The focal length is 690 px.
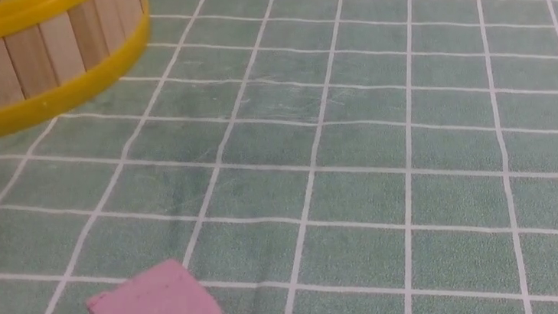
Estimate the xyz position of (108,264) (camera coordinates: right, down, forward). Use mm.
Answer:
(-76, 49, 318)

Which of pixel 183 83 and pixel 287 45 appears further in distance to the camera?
pixel 287 45

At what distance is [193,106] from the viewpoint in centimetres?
41.7

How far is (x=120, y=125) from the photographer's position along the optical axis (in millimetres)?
406

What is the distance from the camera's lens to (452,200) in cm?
33.6

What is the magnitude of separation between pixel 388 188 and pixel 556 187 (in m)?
0.084

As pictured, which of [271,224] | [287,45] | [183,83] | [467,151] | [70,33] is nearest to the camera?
[271,224]

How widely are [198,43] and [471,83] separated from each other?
0.599 ft

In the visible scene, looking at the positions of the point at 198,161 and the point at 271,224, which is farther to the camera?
the point at 198,161

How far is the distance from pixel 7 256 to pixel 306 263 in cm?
13.6

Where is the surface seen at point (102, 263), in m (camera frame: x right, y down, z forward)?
(-0.079, 0.048, 0.319)

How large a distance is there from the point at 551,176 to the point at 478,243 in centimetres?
6.6

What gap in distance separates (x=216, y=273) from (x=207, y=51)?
201mm

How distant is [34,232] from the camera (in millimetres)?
339

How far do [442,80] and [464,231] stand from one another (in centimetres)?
13.6

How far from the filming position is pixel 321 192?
0.347 m

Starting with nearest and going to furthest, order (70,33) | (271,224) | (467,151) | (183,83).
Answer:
(271,224), (467,151), (70,33), (183,83)

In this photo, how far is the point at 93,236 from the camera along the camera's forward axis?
0.334 m

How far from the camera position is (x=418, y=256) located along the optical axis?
0.307 metres

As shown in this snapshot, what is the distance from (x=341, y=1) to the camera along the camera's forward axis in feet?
1.700

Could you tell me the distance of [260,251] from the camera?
31.7 cm

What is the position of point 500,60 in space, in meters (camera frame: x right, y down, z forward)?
(0.142, -0.062, 0.440)
